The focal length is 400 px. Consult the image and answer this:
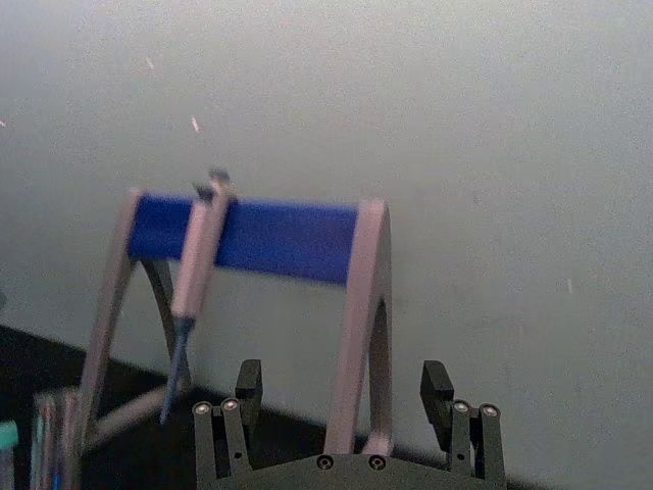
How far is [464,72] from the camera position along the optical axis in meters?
0.394

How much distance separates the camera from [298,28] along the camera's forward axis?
0.458m

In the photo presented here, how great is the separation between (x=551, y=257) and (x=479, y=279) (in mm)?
69

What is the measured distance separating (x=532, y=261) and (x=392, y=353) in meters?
0.176

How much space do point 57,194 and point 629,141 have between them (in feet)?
2.524

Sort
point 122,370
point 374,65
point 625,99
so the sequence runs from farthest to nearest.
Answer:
1. point 122,370
2. point 374,65
3. point 625,99

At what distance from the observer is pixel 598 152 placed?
0.358 metres

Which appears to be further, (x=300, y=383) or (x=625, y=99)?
(x=300, y=383)

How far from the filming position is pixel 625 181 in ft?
1.157

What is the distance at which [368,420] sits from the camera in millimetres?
456

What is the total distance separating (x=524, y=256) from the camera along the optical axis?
1.281 ft

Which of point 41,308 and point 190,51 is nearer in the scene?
point 190,51

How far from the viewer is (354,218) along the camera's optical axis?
33.6cm

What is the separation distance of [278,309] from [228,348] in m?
0.100

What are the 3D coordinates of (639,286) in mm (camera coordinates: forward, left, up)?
(357, -283, -37)

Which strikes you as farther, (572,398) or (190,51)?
(190,51)

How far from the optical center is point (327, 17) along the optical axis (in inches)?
17.45

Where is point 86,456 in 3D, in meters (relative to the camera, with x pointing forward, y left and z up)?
(0.408, 0.244, -0.217)

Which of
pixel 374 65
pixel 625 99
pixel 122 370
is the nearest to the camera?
pixel 625 99

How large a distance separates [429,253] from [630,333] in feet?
0.634

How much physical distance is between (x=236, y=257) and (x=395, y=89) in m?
0.241

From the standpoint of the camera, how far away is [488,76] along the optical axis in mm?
386

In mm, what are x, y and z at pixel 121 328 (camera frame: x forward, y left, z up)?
(625, 316, -130)
